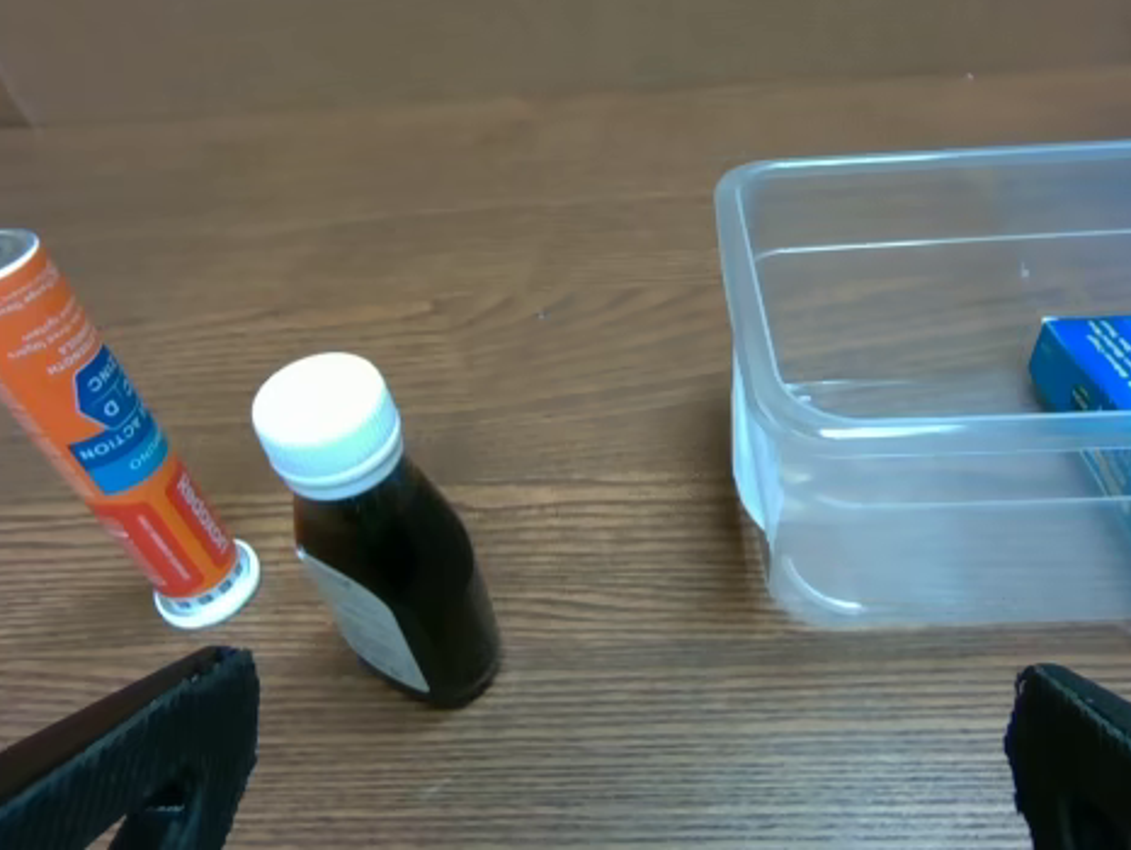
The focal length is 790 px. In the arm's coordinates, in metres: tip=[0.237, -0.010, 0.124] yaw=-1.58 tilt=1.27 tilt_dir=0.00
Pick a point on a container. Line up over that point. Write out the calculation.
Container: at (928, 506)
Where the gripper would land: below the image
Error right in the image ≈ 0.075 m
Error up in the image ≈ 0.087 m
Image right, in the arm's axes = (cos(yaw), sin(yaw)) = (cos(-1.58), sin(-1.58)) = (-0.009, -1.000)
Image up, in the arm's axes = (-sin(yaw), cos(yaw)) = (1.000, -0.009)
Move = error right · image right + error up · image up = 0.075 · (-0.009, -1.000) + 0.087 · (1.000, -0.009) = (0.086, -0.076) m
New position = tip + move = (0.237, -0.010) + (0.086, -0.076) = (0.323, -0.086) m
Length of the move = √(0.086² + (-0.076)²) = 0.115 m
Lined up to begin with (within 0.02 m)? 0.115 ≥ 0.02, so no
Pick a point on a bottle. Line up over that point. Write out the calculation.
Bottle: at (382, 542)
Where the gripper would land: below the image
Error right in the image ≈ -0.062 m
Error up in the image ≈ 0.071 m
Image right, in the arm's axes = (cos(yaw), sin(yaw)) = (cos(-1.58), sin(-1.58)) = (-0.009, -1.000)
Image up, in the arm's axes = (-sin(yaw), cos(yaw)) = (1.000, -0.009)
Move = error right · image right + error up · image up = -0.062 · (-0.009, -1.000) + 0.071 · (1.000, -0.009) = (0.072, 0.061) m
New position = tip + move = (0.237, -0.010) + (0.072, 0.061) = (0.309, 0.051) m
Length of the move = √(0.072² + 0.061²) = 0.094 m
Lined up to begin with (within 0.02 m)? 0.094 ≥ 0.02, so no
